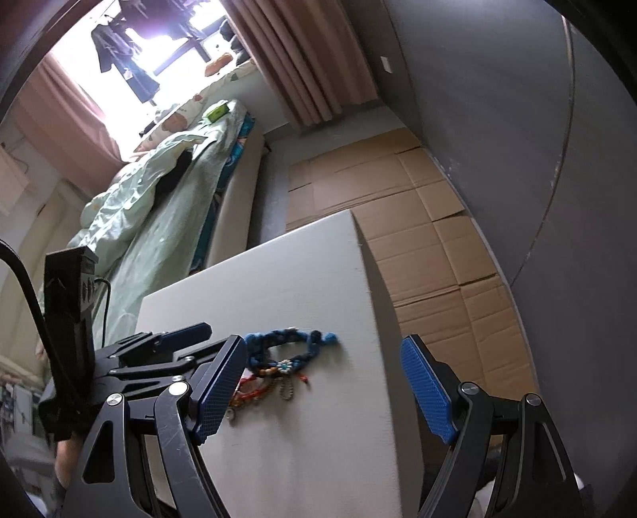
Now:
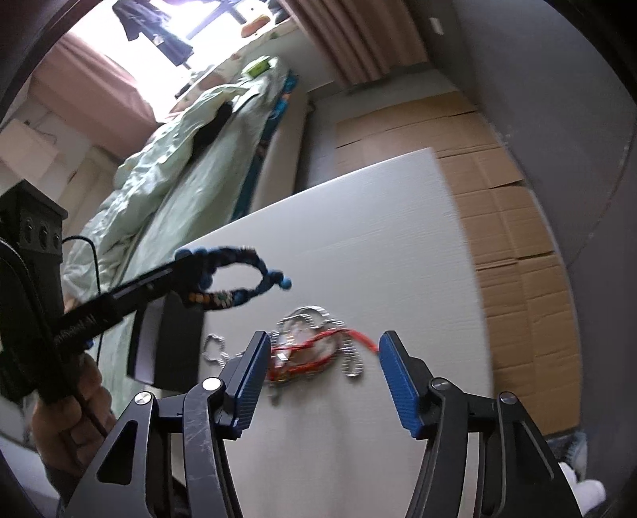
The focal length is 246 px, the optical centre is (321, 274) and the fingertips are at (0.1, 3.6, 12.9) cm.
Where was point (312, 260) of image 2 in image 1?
[258, 310]
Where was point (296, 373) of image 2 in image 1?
[247, 399]
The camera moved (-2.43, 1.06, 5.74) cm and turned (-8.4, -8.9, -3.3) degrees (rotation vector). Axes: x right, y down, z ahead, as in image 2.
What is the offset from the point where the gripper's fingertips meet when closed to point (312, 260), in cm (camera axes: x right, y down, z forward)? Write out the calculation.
Same point in image 1: (258, 310)
Lens distortion: too large to triangulate
Estimated depth ~ 21.8 cm
Right of the camera = (x - centre x) * depth / focal length = (312 - 321) * 21.8 / 246 = -0.8 cm
Down from the camera = (y - centre y) * depth / focal length = (260 - 274) * 21.8 / 246 = -1.2 cm
From the fingertips = (right, down, depth) - fingertips = (-0.8, -1.2, 21.8) - (0.1, 3.6, 12.9) = (-0.9, -4.8, 8.9) cm
Between the fingers? no
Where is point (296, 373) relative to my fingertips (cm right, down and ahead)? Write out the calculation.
Same point in image 1: (247, 399)
Lens distortion: too large to triangulate
Estimated depth ~ 17.8 cm
Right of the camera ~ -1.9 cm
Down from the camera ~ 7.6 cm
From the fingertips = (right, down, depth) - fingertips = (-1.9, 7.6, 17.8) - (0.1, 3.6, 12.9) = (-2.0, 4.0, 4.9) cm
Between the fingers? no
